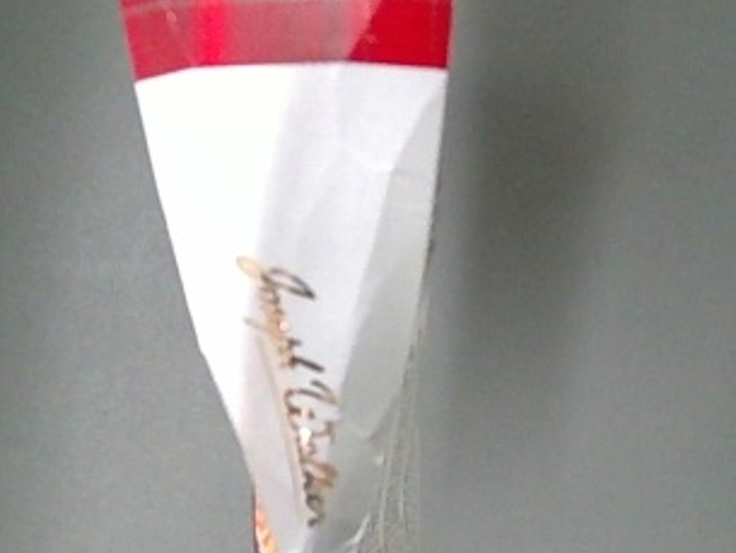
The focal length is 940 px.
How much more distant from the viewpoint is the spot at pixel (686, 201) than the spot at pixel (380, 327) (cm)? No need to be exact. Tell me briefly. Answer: Approximately 41cm.
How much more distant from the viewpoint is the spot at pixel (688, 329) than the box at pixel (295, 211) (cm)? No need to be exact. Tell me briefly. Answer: Approximately 42cm.
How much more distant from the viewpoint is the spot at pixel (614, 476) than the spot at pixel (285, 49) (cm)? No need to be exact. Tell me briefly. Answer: Approximately 43cm.
